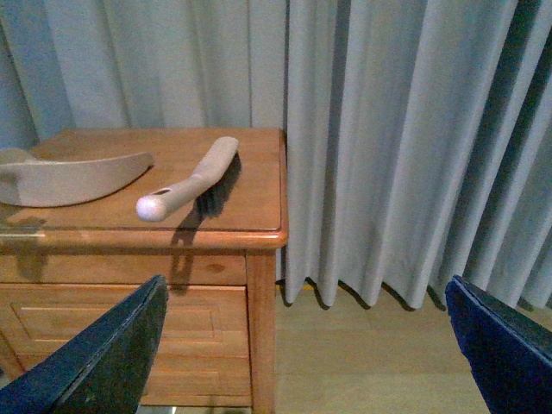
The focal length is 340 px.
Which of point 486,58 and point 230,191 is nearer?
point 230,191

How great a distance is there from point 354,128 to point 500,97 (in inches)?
11.46

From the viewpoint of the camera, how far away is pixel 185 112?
0.727 m

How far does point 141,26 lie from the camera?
655 millimetres

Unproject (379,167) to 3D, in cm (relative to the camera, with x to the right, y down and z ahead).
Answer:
(24.4, -10.2, 80.6)

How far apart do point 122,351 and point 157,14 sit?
2.320 feet

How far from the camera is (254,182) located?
0.513 meters

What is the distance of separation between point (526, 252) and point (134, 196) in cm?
90.1

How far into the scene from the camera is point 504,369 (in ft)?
0.258

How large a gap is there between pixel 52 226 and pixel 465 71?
0.756m

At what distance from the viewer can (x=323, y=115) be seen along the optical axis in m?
0.720

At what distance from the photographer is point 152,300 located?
9.1cm

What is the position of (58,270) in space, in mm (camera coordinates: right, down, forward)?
(-286, 78, 446)

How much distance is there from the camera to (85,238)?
40.8 centimetres

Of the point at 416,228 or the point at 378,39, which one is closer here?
the point at 378,39

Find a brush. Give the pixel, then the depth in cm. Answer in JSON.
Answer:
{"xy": [191, 185], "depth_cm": 37.3}

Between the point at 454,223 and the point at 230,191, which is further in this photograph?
the point at 454,223

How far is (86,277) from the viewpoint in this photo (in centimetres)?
45.1
